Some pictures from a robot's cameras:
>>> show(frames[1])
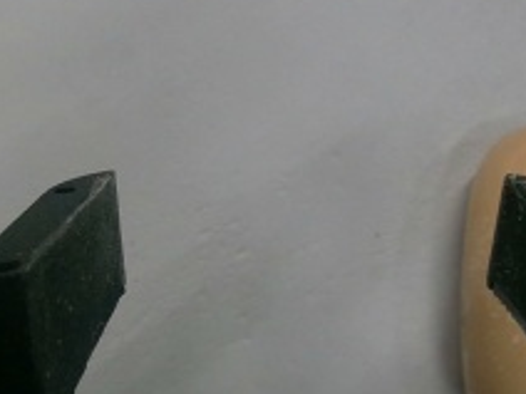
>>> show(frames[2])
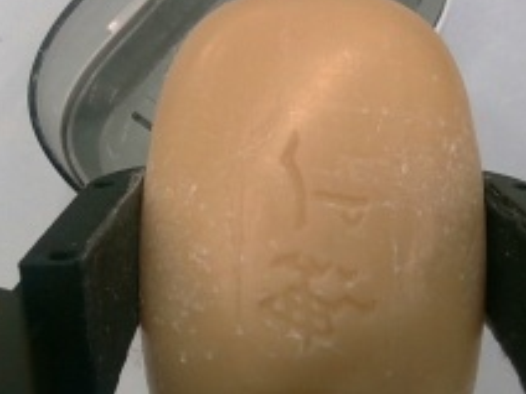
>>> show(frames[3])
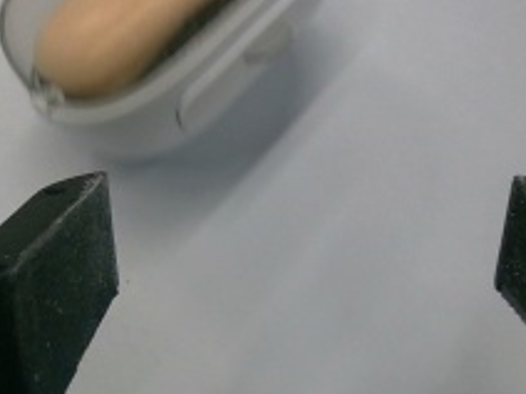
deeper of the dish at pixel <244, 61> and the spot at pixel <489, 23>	The spot at pixel <489, 23>
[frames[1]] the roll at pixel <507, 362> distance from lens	0.128 meters
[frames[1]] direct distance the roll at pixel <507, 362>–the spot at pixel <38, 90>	0.155 meters
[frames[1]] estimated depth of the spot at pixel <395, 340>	0.149 meters
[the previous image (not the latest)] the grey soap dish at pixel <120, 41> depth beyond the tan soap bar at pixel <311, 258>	0.083 meters
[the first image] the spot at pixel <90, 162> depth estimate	0.164 meters
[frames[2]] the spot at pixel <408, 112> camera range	0.086 meters
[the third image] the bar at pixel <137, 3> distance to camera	0.196 meters
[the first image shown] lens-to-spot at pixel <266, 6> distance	0.183 meters
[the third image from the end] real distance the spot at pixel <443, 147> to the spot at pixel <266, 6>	0.075 meters
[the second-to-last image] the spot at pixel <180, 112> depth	0.091 meters
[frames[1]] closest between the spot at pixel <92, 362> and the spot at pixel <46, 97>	The spot at pixel <92, 362>
